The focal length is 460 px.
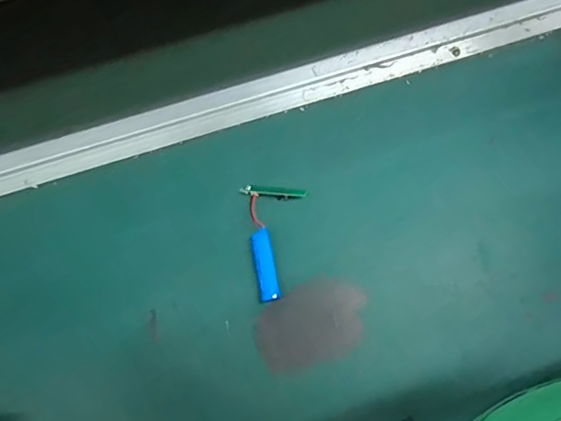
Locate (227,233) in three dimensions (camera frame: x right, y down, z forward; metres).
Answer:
(-0.053, 0.023, 0.465)

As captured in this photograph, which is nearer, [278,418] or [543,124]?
[278,418]

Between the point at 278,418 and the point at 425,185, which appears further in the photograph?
the point at 425,185

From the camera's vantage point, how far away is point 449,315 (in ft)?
1.421

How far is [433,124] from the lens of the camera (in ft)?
1.559

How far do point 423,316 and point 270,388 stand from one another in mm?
160

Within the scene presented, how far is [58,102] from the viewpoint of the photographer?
52.7 cm

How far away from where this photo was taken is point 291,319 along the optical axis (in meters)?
0.439

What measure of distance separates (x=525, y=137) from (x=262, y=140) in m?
0.277

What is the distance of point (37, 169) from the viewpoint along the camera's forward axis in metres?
0.500

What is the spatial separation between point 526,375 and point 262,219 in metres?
0.284

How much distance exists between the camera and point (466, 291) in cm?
43.6

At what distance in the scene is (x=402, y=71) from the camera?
0.494 meters

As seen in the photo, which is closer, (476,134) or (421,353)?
(421,353)

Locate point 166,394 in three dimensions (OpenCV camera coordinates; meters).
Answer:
(-0.106, 0.172, 0.437)

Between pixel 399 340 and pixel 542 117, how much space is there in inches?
11.01

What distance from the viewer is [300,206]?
1.521 ft

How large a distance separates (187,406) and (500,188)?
370 mm

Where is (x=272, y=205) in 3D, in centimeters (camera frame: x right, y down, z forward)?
(-0.8, -0.5, 46.3)

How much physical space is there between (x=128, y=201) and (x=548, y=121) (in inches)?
17.60

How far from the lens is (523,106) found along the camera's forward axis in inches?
18.80
